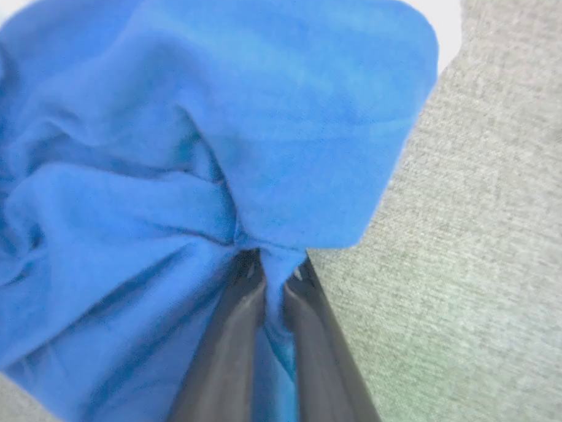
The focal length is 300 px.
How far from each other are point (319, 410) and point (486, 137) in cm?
9.2

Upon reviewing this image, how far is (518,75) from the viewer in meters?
0.098

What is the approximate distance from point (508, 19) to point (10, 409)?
23.7cm

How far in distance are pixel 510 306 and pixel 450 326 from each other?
0.019 meters

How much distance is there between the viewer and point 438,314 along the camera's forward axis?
0.097 metres

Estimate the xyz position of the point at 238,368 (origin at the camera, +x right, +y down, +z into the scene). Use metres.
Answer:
(-0.008, 0.031, 0.059)

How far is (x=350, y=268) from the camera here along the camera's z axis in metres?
0.100

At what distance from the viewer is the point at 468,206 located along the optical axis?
9.7 centimetres

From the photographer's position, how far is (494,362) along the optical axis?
96 millimetres

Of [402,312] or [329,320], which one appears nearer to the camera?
[329,320]

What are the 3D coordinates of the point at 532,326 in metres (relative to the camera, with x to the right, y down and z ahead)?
(0.077, 0.035, 0.095)

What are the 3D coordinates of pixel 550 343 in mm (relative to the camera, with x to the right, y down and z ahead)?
(83, 40, 95)

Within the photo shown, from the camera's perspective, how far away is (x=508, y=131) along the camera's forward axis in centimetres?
9.7

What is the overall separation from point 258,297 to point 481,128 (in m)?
0.086

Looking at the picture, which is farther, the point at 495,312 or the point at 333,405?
the point at 495,312

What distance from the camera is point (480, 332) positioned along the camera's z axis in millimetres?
97

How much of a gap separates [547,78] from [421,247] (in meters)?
0.066

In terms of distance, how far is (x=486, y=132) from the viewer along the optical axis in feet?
0.319

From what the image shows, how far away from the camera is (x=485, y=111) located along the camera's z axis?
9.8 centimetres

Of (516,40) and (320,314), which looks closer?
(320,314)
